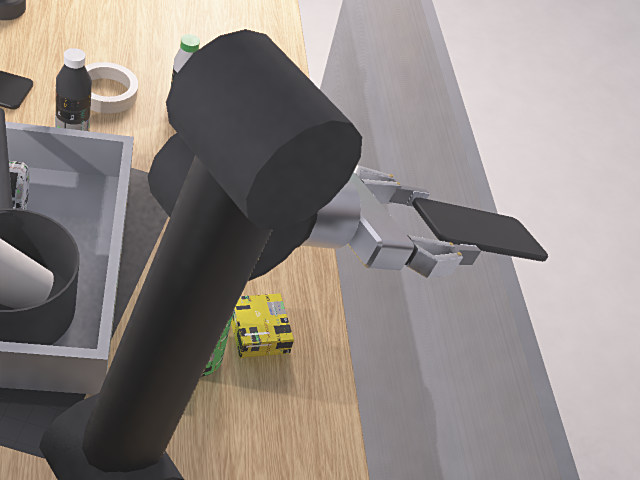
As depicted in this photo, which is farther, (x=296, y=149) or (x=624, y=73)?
(x=624, y=73)

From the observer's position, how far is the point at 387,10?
1741 millimetres

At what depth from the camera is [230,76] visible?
2.266 ft

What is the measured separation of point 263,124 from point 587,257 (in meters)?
2.255

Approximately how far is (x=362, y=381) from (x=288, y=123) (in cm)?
113.5

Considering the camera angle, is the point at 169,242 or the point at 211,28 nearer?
the point at 169,242

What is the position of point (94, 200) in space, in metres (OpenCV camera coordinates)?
(-0.329, -0.058, 1.439)

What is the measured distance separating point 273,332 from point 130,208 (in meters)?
0.309

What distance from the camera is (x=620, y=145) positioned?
3170 mm

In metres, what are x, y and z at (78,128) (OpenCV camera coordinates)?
(-0.365, -0.169, 1.491)

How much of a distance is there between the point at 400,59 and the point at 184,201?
967 millimetres

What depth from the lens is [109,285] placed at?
1246 millimetres

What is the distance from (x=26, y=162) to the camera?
1.450 m

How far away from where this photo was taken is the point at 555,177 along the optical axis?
2.990 m

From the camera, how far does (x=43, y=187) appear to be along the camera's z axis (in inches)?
56.52

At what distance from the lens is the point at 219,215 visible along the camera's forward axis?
727 mm

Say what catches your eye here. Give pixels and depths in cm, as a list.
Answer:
- box (261,326): 130.7 cm
- phone (479,229): 105.6 cm
